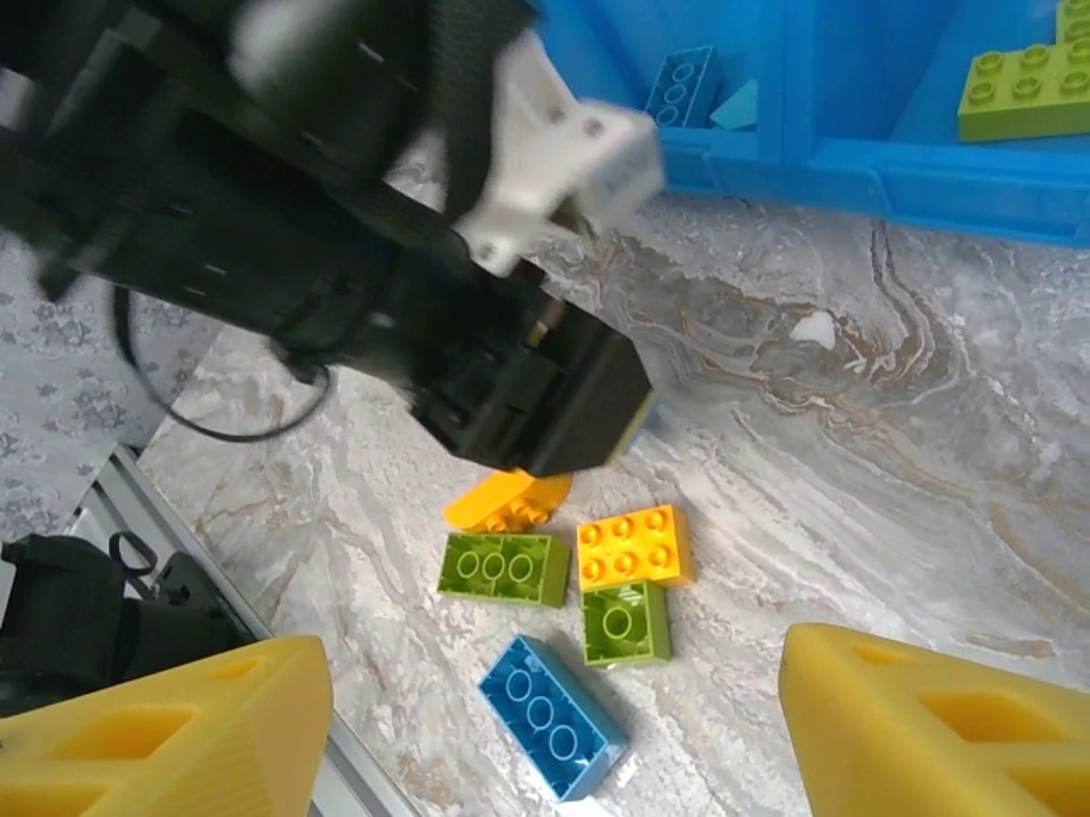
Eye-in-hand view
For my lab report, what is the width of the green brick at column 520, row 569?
Approx. 3.1 cm
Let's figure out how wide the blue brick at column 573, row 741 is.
Approx. 3.6 cm
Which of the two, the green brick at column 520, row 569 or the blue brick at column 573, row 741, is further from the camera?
The green brick
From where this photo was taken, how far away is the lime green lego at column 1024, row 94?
Approx. 27.4 cm
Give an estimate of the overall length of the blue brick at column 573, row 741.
Approx. 6.6 cm
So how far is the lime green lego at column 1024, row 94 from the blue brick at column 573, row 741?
Approx. 33.0 cm
